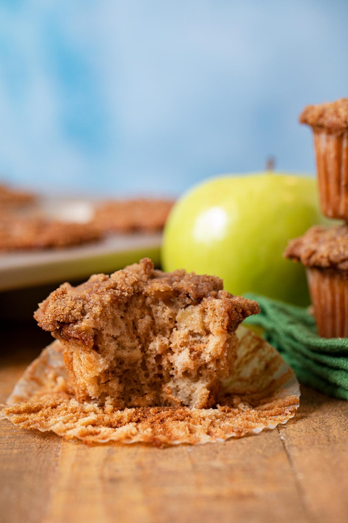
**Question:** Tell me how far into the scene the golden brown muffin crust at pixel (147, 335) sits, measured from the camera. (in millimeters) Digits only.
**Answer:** 293

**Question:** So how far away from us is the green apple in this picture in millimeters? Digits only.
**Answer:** 389

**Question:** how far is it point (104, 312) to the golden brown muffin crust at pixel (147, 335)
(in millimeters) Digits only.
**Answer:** 19

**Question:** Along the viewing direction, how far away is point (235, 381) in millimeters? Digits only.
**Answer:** 311

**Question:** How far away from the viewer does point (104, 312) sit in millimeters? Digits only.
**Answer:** 284

